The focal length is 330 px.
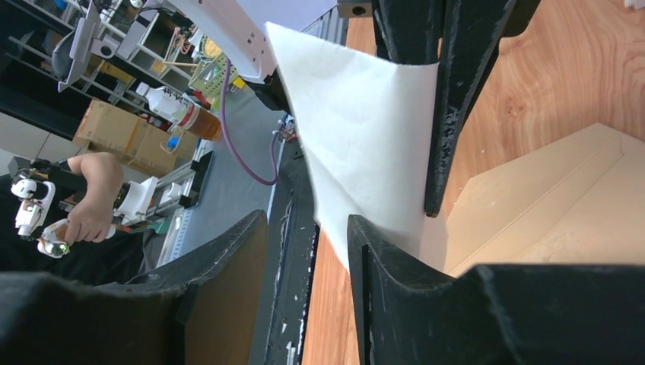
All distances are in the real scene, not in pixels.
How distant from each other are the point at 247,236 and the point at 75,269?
1.086 m

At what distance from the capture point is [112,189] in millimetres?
916

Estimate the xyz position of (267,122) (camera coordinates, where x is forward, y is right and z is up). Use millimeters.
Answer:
(756, -120, 134)

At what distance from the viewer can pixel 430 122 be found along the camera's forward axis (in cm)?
10.3

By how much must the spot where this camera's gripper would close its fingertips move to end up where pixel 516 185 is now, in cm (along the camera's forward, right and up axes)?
(16.8, 19.9, 1.4)

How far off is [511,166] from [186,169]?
849mm

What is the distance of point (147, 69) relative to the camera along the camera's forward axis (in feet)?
14.087

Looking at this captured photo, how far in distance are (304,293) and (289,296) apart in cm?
3.0

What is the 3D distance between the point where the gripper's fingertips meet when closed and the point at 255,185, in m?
0.538

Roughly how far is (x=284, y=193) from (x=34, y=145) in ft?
13.644

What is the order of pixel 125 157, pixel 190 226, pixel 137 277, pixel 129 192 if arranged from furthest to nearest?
pixel 125 157
pixel 129 192
pixel 137 277
pixel 190 226

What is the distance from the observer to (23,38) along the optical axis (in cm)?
377.6

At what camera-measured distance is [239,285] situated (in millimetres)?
97

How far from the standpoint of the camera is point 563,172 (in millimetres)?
293

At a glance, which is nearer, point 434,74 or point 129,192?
point 434,74

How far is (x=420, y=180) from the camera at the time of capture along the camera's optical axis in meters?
0.112

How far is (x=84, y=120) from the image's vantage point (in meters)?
3.590

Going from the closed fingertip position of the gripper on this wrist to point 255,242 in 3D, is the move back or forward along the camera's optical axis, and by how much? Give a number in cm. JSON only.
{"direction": "back", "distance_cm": 2.9}

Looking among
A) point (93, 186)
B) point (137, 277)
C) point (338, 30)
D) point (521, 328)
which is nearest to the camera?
point (521, 328)

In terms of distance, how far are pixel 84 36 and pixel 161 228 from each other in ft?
1.856

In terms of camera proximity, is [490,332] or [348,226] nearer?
[490,332]

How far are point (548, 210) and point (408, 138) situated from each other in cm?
25.9

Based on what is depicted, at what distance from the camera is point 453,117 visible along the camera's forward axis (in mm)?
101

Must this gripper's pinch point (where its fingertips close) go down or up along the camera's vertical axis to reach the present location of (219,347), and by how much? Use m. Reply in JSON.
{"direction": "down", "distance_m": 0.022}

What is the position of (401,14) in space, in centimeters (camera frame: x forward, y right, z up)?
(9.3, 2.3, 4.8)

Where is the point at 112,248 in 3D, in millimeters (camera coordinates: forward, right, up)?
(1040, -663, -217)
